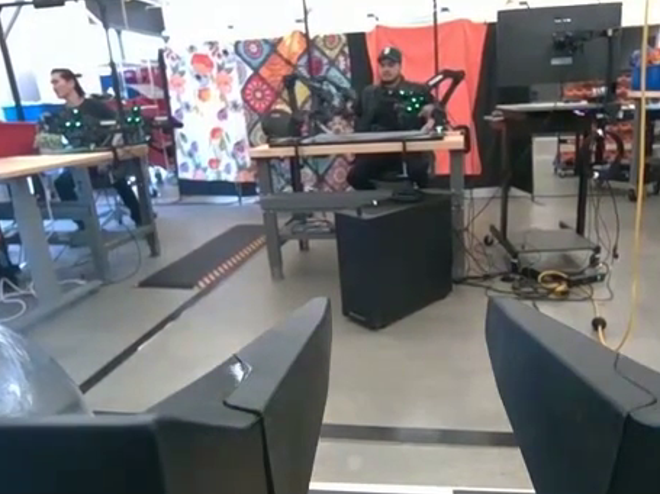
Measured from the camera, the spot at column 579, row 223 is two hundred eighty-five centimetres away.
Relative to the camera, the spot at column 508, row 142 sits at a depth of two hundred eighty-six centimetres.
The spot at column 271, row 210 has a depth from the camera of two hundred seventy-five centimetres.
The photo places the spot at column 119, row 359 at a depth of two hundred twenty-one centimetres.
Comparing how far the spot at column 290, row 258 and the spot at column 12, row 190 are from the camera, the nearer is the spot at column 12, row 190.
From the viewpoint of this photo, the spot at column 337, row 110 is three hundred twenty centimetres away.
